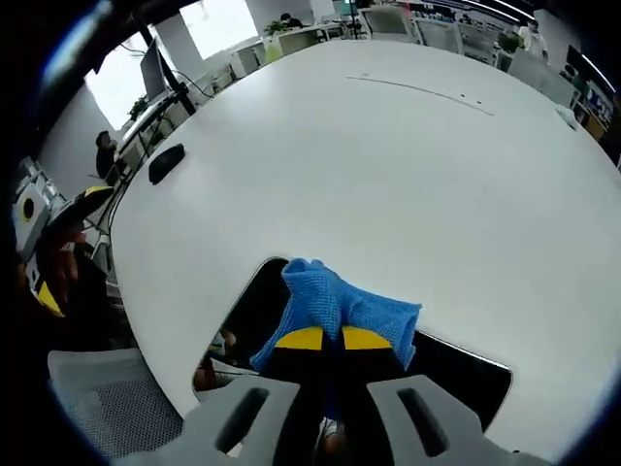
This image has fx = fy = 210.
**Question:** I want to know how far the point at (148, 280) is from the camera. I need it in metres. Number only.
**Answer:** 0.194

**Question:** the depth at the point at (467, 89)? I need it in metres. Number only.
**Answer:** 0.259

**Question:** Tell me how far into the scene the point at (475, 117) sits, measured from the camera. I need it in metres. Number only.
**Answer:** 0.211

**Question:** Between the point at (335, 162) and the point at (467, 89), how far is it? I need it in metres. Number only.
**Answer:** 0.375

